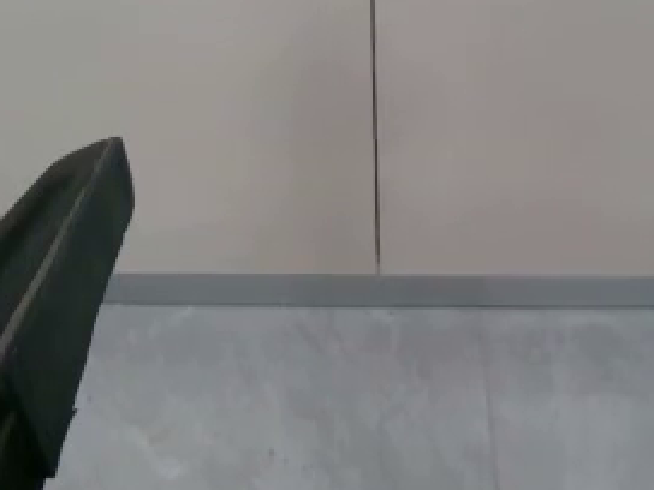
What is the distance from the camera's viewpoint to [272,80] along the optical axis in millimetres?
709

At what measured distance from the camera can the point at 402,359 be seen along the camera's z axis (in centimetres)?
95.2

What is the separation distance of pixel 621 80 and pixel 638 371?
0.39 m

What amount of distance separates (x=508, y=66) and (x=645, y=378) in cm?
44.2

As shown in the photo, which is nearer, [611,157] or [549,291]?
[611,157]

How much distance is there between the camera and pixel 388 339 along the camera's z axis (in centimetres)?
96.9

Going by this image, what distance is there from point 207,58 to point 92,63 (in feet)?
0.35

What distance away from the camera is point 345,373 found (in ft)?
3.11

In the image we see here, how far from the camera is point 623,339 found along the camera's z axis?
3.086ft

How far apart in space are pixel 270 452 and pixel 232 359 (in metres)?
0.14

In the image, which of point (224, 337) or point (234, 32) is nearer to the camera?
point (234, 32)

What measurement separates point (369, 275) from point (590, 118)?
12.17 inches

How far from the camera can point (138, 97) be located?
73.4cm

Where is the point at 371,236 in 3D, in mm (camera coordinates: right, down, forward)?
(50, -9, 849)

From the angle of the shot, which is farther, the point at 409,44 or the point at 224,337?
the point at 224,337

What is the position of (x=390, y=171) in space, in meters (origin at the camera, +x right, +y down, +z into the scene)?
(0.066, -0.074, 0.781)

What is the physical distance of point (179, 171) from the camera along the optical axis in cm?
80.1

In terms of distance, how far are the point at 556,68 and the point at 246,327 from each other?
516 mm

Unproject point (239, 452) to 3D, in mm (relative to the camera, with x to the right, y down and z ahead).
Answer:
(-96, 232, 890)

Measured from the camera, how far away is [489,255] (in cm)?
85.9

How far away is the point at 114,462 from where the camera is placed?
89.3 centimetres
